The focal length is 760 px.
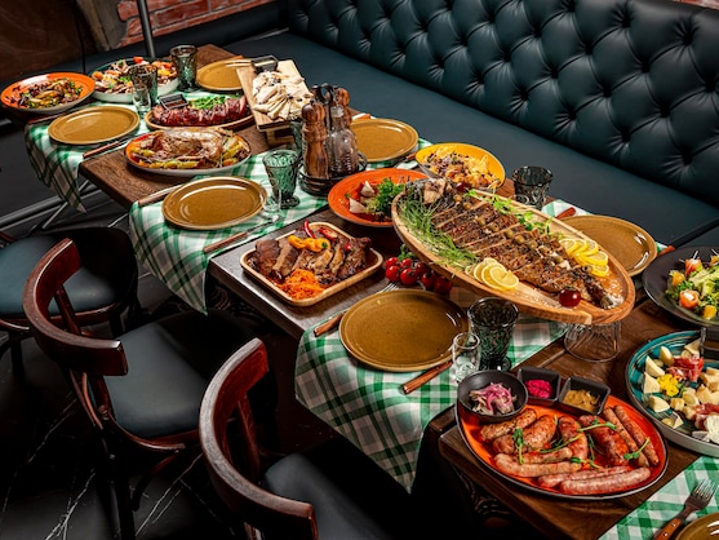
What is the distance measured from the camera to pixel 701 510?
4.28 ft

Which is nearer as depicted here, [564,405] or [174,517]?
[564,405]

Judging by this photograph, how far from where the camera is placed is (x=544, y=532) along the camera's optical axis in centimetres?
131

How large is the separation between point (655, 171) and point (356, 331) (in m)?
1.59

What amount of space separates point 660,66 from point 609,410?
5.59 feet

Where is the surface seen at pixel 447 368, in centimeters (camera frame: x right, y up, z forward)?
(19, -21, 162)

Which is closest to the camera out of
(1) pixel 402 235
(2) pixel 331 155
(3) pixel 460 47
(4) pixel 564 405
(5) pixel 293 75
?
(4) pixel 564 405

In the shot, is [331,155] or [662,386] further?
[331,155]

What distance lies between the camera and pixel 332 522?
1.61 m

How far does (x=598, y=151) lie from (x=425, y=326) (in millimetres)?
1533

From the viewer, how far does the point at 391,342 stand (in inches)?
66.6

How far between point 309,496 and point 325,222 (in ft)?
2.45

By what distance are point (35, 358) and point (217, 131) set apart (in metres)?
1.18

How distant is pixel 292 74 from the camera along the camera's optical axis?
2.78m

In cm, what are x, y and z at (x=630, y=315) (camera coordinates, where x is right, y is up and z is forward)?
(63, -11, 177)

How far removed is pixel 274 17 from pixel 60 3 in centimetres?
111

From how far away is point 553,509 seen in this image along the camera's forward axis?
1.31 m

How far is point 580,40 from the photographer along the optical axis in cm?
294

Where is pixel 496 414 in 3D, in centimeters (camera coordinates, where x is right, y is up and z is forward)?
(26, -27, 145)

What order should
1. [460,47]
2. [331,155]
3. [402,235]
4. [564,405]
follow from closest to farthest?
[564,405] → [402,235] → [331,155] → [460,47]

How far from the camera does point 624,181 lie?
2803mm

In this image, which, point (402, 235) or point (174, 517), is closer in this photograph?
point (402, 235)

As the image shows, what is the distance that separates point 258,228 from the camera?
2102 millimetres
